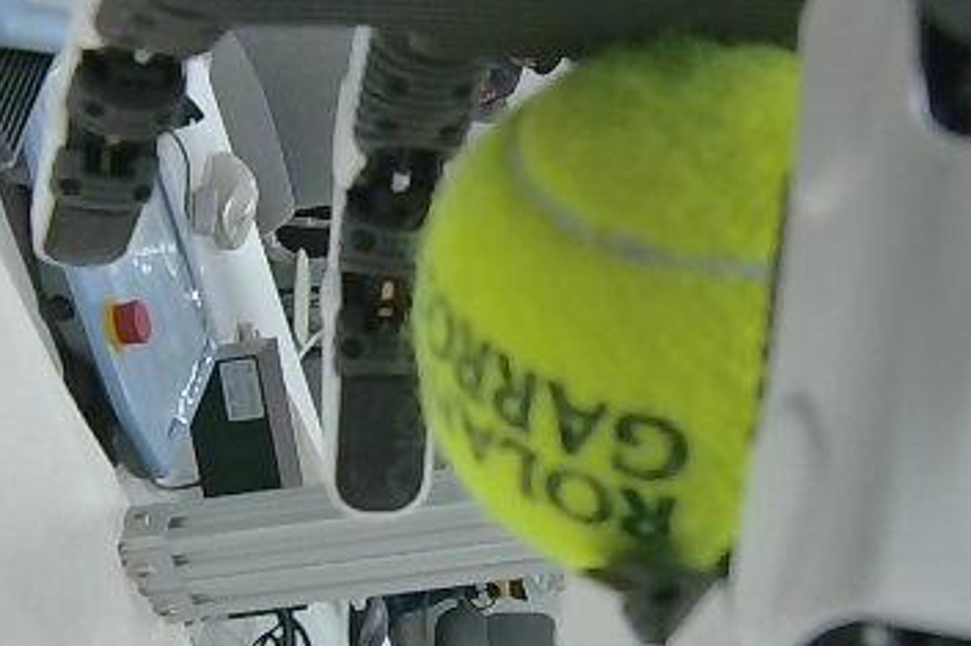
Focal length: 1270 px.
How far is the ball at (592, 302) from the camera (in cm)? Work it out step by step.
Real size ≈ 4.5 cm
Edge pixels: (556, 558), (628, 49)
Size in pixels = √((628 − 556)² + (558 − 49)²) = 514 px
Distance from the camera = focal length × real size ÷ size in pixels = 1270 × 4.5 ÷ 514 = 11.1 cm
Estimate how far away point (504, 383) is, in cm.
11.2
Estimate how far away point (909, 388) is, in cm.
7.7
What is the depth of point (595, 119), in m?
0.108
